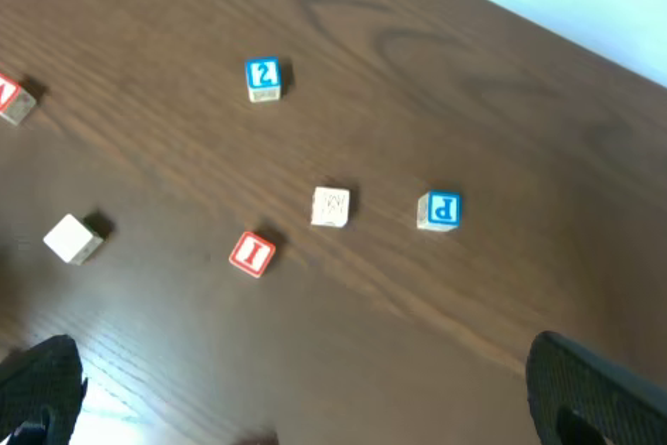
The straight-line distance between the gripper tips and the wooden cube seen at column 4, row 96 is 42.9cm.
